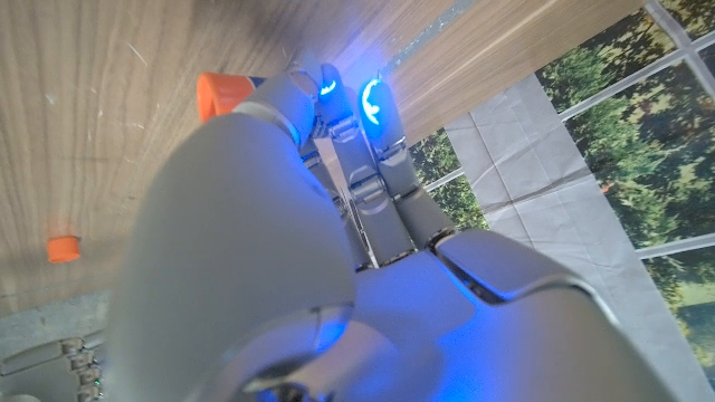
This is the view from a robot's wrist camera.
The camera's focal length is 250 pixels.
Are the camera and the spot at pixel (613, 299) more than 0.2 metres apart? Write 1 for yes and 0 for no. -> 1
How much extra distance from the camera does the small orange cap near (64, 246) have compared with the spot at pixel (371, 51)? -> By about 0.113 metres.
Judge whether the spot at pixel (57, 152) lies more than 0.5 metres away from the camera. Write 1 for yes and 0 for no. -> 0
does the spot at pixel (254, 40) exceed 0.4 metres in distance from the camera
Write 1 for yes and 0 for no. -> 0
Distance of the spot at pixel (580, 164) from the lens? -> Somewhere near 0.357 metres.
